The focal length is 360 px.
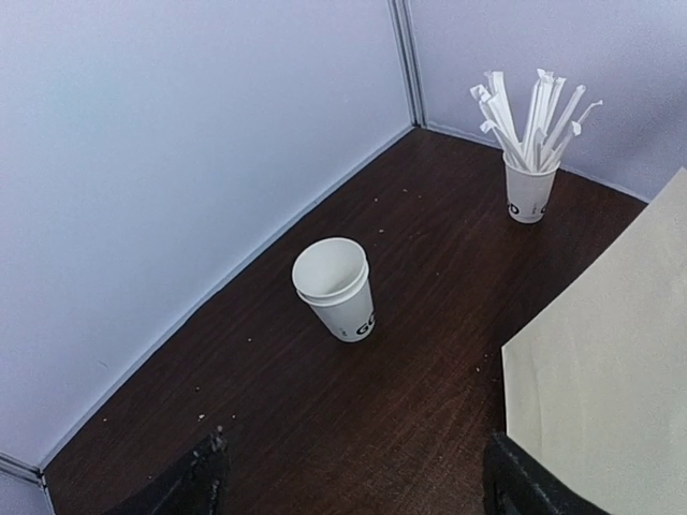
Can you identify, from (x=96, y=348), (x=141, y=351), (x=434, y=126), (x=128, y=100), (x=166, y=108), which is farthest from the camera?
(x=434, y=126)

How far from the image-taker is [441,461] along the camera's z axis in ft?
1.161

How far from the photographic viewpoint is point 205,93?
0.483m

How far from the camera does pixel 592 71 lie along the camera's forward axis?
18.84 inches

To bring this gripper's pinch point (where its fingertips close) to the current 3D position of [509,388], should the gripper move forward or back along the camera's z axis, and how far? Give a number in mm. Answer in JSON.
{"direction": "forward", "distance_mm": 262}

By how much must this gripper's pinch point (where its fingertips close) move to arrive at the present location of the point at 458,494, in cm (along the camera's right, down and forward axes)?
(11.3, 18.9, 23.2)

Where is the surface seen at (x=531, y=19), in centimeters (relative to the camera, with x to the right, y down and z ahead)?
(32.5, -45.2, 49.3)

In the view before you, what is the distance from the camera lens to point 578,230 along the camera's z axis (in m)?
0.510

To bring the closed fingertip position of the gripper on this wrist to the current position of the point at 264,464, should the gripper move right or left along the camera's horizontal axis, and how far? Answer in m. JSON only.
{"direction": "left", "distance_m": 0.111}

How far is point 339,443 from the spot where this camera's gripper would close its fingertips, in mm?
341

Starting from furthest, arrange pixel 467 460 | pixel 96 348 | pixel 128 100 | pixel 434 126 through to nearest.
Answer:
pixel 434 126 > pixel 96 348 > pixel 128 100 > pixel 467 460

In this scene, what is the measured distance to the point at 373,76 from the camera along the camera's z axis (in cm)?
70.7

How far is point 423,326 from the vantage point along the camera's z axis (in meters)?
0.475

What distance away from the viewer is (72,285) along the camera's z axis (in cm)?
43.6

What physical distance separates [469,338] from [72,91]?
2.045 ft

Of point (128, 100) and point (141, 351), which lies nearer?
point (128, 100)

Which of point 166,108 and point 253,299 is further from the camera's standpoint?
point 253,299

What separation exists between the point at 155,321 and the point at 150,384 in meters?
0.114

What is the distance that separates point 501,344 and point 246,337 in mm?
369

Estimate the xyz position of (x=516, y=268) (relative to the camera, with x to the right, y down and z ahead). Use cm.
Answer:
(24.1, 0.0, 49.5)

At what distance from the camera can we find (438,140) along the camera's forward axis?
0.766 metres

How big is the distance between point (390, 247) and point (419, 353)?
19.6 cm

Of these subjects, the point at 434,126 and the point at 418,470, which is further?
the point at 434,126

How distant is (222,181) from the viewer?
1.868 feet

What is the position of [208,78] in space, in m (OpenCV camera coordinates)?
(-0.222, -0.292, 0.474)

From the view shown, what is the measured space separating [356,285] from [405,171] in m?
0.393

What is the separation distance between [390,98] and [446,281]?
490mm
